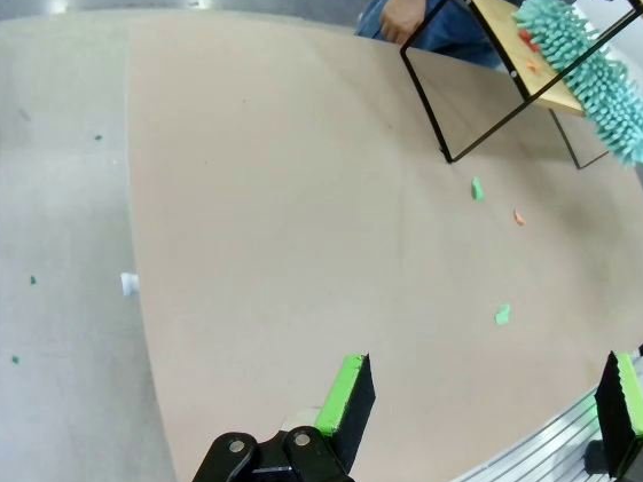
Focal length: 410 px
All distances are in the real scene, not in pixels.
the spot at pixel [493, 175] to the spot at pixel [328, 340] dist: 0.42 metres.
the spot at pixel [328, 340] distance from lens: 0.43 metres.
viewer distance to the spot at pixel [51, 189]: 1.00 metres.
range to the spot at pixel [158, 435]: 0.92 metres.
range to the spot at pixel [185, 353]: 0.34 metres.
